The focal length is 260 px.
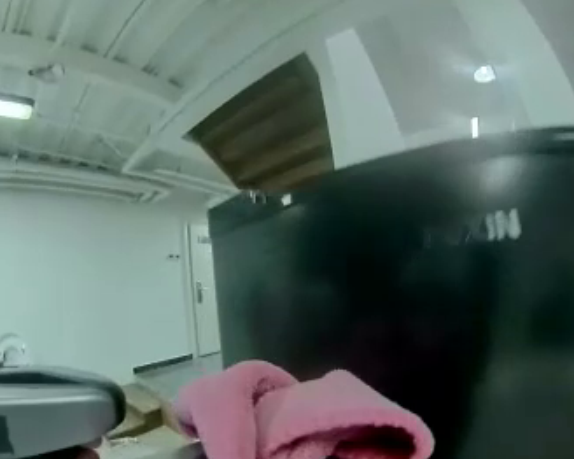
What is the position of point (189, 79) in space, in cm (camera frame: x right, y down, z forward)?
(-75.7, -128.0, 210.6)

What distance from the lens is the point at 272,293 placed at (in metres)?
0.208

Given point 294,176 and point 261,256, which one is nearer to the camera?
point 261,256

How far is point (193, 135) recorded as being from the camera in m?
2.513

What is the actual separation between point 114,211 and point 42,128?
126.9 centimetres

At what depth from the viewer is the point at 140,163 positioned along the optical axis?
2688 mm

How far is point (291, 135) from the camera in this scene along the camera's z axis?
7.924 ft

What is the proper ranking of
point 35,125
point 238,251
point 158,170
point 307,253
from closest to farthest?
1. point 307,253
2. point 238,251
3. point 35,125
4. point 158,170

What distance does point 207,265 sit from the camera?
3871 mm

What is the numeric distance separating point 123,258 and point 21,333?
143.5 centimetres

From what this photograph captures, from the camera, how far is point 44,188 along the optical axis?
2246 millimetres

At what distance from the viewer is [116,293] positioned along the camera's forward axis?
2.674 metres

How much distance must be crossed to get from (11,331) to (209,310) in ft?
8.438

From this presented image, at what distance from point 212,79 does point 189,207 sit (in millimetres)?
2350

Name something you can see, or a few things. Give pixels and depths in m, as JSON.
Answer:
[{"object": "pink cloth", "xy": [272, 454], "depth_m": 0.065}]

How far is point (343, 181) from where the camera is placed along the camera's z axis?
0.185m

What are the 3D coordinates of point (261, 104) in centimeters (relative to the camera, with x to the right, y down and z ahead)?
(-19.2, -104.9, 223.1)

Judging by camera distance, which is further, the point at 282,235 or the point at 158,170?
the point at 158,170
